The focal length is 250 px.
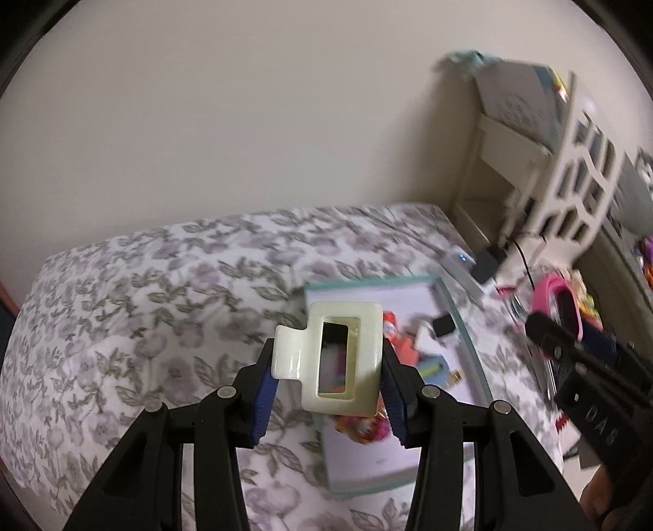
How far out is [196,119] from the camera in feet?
1.256

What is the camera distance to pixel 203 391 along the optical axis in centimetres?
28.7

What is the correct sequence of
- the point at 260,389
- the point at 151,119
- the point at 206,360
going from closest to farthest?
the point at 260,389 < the point at 206,360 < the point at 151,119

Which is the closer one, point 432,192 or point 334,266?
point 334,266

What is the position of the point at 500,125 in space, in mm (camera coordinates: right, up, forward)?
(389, 347, 377)

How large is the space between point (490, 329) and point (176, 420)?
453 millimetres

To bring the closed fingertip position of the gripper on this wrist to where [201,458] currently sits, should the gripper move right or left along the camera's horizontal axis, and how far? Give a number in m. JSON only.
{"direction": "left", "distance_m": 0.031}

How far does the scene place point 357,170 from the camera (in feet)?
1.775

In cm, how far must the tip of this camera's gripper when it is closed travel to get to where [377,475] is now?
22.6

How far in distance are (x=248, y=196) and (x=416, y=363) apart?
48.3 centimetres

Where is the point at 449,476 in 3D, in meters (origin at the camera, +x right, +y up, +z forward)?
(0.030, -0.046, 0.041)

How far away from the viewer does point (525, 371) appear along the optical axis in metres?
0.307

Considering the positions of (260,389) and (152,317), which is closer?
(260,389)

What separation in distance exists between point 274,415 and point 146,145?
0.578 meters

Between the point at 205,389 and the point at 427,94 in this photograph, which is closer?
the point at 205,389

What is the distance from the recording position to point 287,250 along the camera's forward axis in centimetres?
46.5

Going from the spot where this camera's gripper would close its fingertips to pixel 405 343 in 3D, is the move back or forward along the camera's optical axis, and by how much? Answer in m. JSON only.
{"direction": "forward", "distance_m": 0.193}

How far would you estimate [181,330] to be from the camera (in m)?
0.345

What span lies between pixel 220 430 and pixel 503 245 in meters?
0.559

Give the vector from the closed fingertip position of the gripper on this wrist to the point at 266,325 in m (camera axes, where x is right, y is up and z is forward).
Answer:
(-0.087, -0.031, 0.233)

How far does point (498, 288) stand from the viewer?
17.06 inches

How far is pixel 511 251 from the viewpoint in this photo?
39.0 cm

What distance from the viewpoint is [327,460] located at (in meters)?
0.240

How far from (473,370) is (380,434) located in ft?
0.574

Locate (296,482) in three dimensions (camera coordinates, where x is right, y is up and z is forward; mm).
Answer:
(-33, -234, 222)

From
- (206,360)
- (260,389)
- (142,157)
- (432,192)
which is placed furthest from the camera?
(432,192)

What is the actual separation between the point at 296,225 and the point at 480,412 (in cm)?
49.4
